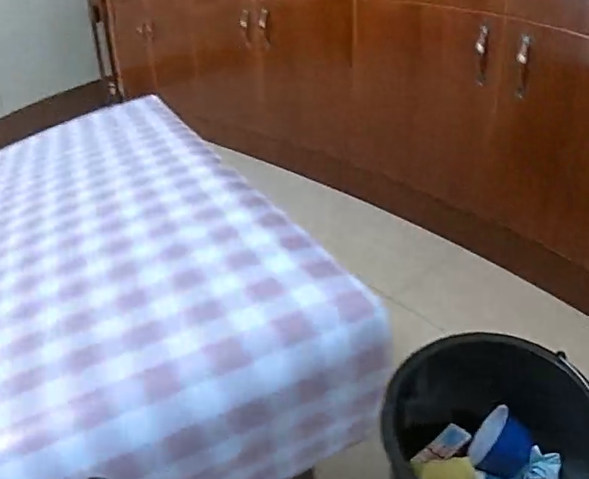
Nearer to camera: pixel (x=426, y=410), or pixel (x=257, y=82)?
Pixel (x=426, y=410).
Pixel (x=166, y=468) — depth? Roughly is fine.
Approximately 17 centimetres.
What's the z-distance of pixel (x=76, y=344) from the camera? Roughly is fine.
Approximately 19 centimetres.
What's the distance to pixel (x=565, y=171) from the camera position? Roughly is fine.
Approximately 78 centimetres.
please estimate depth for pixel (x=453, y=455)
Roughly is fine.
Approximately 50 centimetres.
